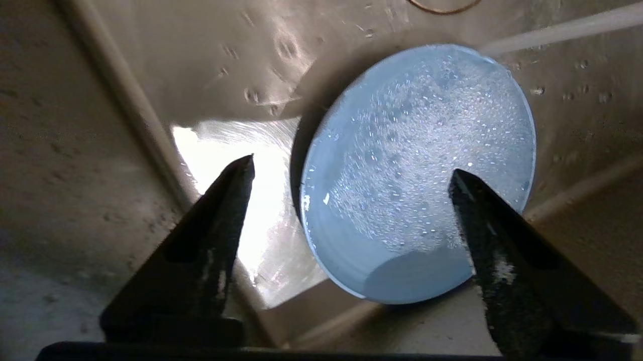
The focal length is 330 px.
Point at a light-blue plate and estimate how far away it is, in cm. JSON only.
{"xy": [417, 171], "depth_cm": 25.0}
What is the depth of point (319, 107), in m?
0.23
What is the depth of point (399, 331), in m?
0.28
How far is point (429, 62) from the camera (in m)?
0.22
